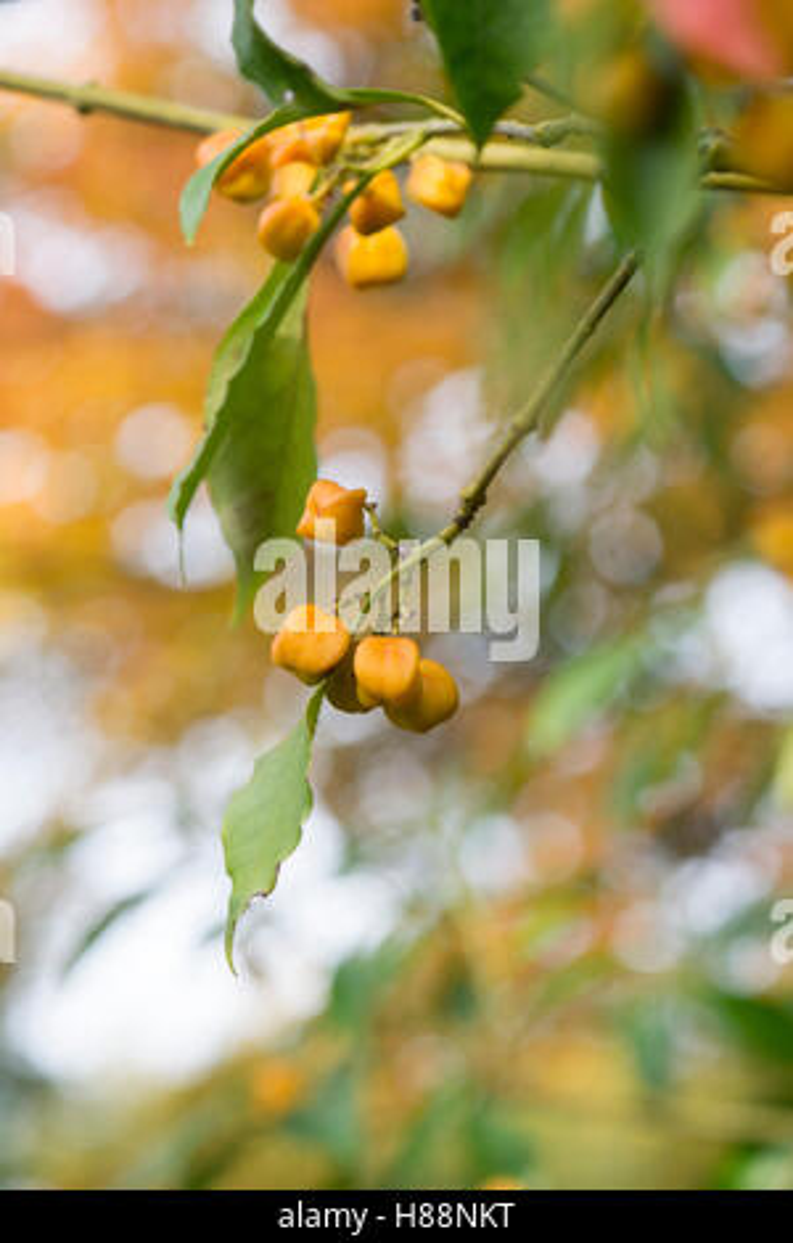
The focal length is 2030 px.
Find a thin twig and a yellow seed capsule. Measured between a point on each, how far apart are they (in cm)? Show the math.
Thin twig: pixel (516, 429), depth ≈ 29.6 cm
Yellow seed capsule: pixel (310, 643), depth ≈ 29.5 cm
Difference across the image ≈ 4.3 cm
Depth difference = 29.6 − 29.5 = 0.1 cm
Straight-line distance = √(difference across the image² + depth difference²) = √(4.3² + 0.1²) = 4.3 cm
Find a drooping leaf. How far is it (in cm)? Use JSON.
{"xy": [260, 416], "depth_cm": 32.8}
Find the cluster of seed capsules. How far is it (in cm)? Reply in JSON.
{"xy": [313, 183], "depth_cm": 32.1}
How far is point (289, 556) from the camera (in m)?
0.340
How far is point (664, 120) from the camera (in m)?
0.231
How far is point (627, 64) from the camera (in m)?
0.228
